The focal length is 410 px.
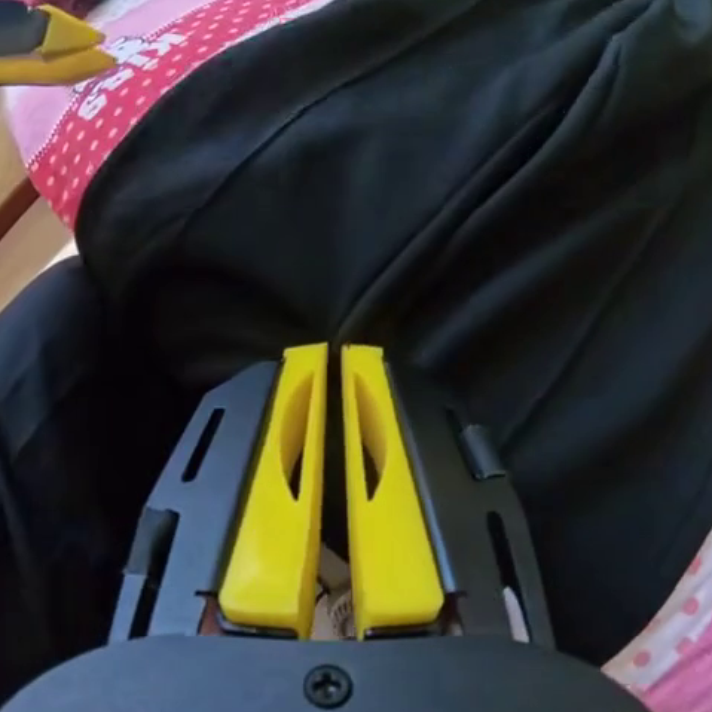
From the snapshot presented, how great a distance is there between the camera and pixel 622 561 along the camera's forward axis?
0.473ft

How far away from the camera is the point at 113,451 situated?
0.281m

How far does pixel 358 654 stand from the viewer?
0.047 metres

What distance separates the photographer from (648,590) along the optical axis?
5.47 inches

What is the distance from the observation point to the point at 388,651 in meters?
0.047

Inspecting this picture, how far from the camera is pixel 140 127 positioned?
0.765 ft

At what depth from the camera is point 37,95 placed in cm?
31.3

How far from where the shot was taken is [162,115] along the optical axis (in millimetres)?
230

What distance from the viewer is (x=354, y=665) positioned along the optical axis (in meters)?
0.045
